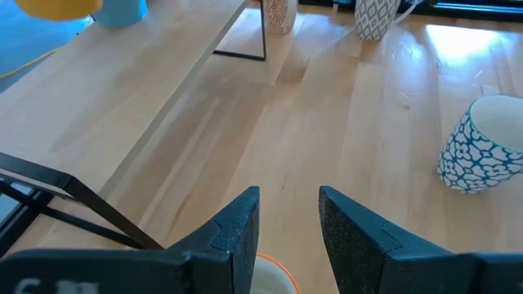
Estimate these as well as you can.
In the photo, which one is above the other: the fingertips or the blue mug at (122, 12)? the blue mug at (122, 12)
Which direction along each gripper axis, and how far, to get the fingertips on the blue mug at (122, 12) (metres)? left by 0.198 metres, then up by 0.108 metres, then forward by 0.292 metres
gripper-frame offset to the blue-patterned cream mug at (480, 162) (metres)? right by 0.227 metres, then down by 0.055 metres, then forward by 0.170 metres
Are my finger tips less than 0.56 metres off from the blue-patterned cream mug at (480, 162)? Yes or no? yes
